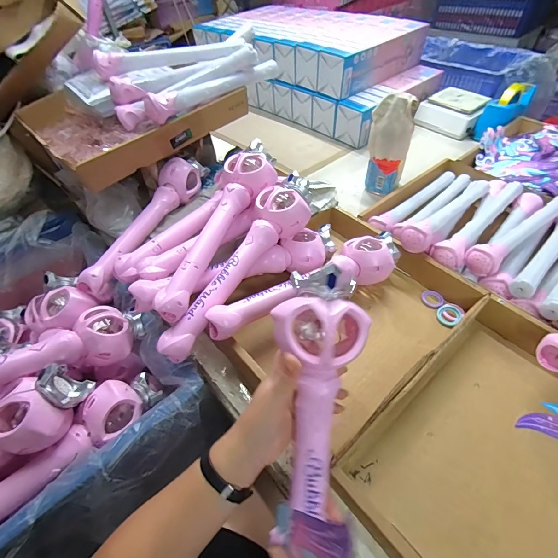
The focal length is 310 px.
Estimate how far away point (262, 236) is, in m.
0.484
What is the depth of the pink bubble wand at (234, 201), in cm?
53.3
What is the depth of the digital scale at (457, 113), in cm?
98.5
